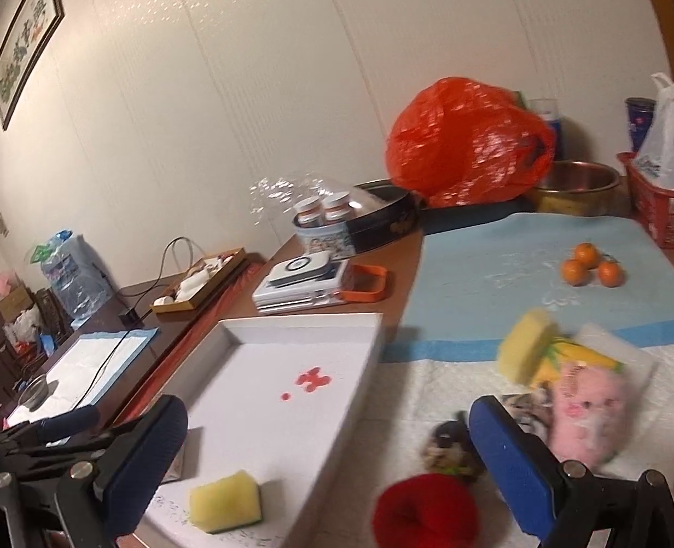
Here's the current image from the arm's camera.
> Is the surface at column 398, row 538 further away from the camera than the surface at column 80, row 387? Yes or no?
No
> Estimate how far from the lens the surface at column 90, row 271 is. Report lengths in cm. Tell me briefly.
Maybe 138.7 centimetres.
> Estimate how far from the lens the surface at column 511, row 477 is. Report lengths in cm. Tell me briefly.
Approximately 7.4 centimetres.
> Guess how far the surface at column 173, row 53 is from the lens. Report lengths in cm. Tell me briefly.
About 76.0 centimetres.
